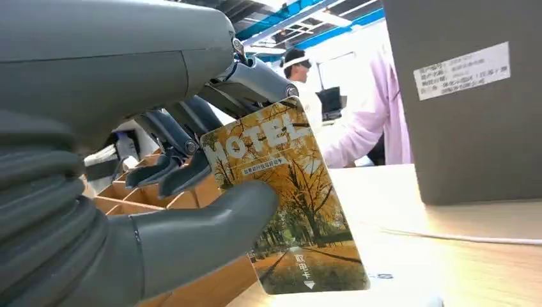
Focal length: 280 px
How far is the spot at (374, 251) from where the picture was taken?

roughly 25.8 cm

